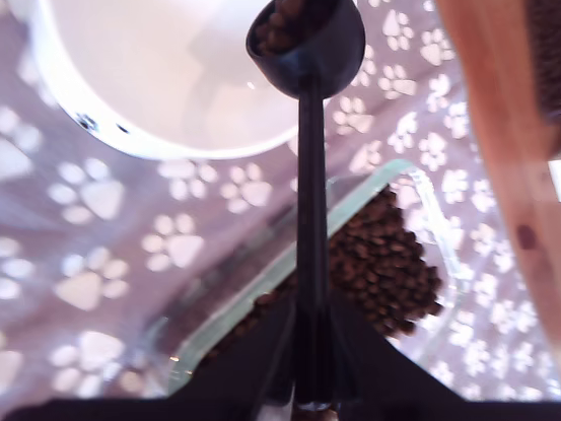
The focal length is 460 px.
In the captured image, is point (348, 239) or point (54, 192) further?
point (348, 239)

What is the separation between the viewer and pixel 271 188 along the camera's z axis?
0.285 meters

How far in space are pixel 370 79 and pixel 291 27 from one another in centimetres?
16.0

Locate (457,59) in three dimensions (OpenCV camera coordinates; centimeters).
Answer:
(14.9, -12.7, 38.1)

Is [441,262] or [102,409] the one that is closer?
[102,409]

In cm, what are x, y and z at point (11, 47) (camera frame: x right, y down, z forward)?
(-12.1, -7.4, 21.4)

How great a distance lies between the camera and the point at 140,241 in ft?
0.797

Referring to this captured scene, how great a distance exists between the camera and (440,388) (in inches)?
3.13

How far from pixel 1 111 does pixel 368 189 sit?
0.581 feet

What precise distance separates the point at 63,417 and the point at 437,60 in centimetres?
38.0

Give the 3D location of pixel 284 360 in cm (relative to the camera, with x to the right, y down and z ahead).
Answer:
(0.1, 3.4, 10.6)

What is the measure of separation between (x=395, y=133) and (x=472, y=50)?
135mm

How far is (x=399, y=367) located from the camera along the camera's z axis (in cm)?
8.8

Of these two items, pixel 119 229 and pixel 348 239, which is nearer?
pixel 119 229

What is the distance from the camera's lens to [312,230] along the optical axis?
128mm

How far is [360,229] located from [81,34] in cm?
17.2

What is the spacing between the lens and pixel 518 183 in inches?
17.78

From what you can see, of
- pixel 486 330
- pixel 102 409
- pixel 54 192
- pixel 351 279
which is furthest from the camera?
pixel 486 330

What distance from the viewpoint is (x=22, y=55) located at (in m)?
0.217

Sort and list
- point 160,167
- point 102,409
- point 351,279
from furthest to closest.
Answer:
1. point 351,279
2. point 160,167
3. point 102,409

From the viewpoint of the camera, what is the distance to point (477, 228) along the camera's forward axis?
16.07 inches

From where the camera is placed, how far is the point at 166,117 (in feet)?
0.654

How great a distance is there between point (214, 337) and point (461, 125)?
30.2 centimetres
